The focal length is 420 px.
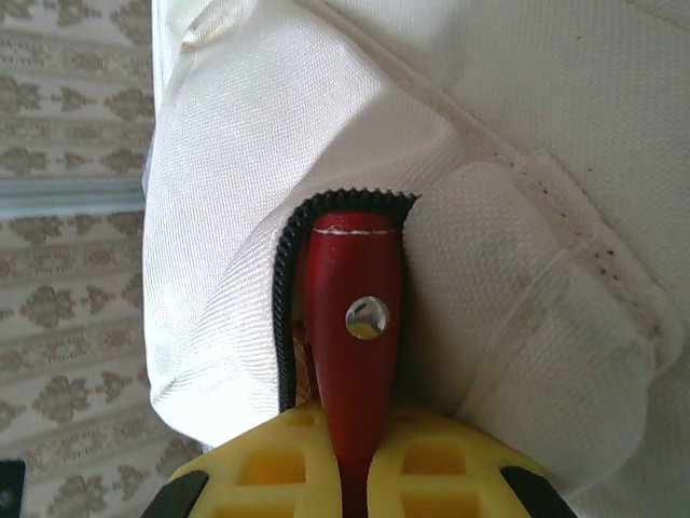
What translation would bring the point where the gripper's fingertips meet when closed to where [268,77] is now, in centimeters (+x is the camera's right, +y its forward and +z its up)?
(-2.4, 2.6, 8.7)

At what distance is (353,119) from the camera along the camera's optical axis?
100 millimetres

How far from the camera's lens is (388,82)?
9.7 centimetres

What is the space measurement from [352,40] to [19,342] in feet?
2.350

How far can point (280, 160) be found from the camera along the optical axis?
4.47 inches

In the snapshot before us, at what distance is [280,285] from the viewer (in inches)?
2.97

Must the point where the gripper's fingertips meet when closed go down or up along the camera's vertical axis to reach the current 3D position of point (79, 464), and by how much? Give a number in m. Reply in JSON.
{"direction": "down", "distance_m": 0.256}

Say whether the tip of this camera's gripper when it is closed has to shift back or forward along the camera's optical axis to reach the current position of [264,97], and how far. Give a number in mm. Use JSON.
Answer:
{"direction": "forward", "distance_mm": 26}

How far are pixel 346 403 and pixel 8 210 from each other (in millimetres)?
795

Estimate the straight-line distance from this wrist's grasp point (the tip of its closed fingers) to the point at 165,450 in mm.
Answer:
679

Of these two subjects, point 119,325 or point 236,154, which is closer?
point 236,154

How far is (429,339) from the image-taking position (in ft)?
0.246

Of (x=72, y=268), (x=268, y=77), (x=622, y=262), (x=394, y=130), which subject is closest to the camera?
(x=622, y=262)

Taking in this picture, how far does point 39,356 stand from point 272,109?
684 mm

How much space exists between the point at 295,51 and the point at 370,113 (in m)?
0.035

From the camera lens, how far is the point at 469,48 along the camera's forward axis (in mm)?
88

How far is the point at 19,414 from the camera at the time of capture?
1.895 feet

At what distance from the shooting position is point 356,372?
0.066 metres

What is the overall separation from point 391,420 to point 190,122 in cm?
11.2

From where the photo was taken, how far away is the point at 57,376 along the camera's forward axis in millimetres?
615

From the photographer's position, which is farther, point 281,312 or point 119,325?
point 119,325

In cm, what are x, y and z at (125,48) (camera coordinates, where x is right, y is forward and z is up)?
(-26.1, 48.8, 24.7)

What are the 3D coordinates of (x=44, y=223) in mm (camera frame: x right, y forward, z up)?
(-495, 679, 57)

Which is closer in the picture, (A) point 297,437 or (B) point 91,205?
(A) point 297,437

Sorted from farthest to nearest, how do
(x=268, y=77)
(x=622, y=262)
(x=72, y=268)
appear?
(x=72, y=268), (x=268, y=77), (x=622, y=262)

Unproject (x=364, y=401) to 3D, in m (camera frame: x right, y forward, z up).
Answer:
(0.003, 0.067, -0.023)

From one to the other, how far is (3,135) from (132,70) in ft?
0.669
